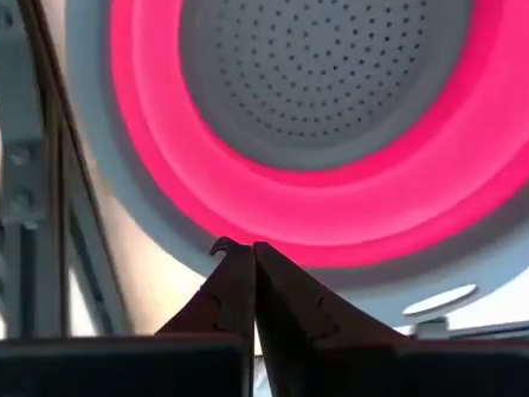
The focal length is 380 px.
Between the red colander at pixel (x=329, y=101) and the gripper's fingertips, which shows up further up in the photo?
the red colander at pixel (x=329, y=101)
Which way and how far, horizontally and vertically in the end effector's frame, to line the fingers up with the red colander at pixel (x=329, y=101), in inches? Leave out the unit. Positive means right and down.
2.1, -1.1
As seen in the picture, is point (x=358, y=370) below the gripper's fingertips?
yes
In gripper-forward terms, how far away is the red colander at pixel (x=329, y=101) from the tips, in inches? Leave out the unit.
4.7
